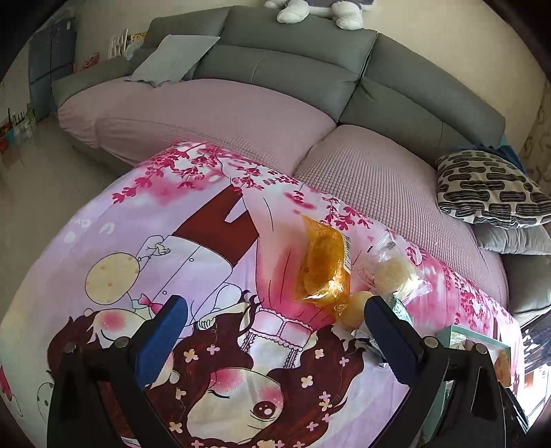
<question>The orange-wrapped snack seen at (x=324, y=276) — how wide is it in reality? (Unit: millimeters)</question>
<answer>50 mm</answer>
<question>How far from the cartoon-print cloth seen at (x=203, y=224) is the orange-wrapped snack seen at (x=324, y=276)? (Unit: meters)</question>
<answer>0.144 m</answer>
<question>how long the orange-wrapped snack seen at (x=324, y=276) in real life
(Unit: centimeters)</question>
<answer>8.5 cm</answer>
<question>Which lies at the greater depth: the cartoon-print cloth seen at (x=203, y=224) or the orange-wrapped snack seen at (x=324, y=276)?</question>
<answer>the cartoon-print cloth</answer>
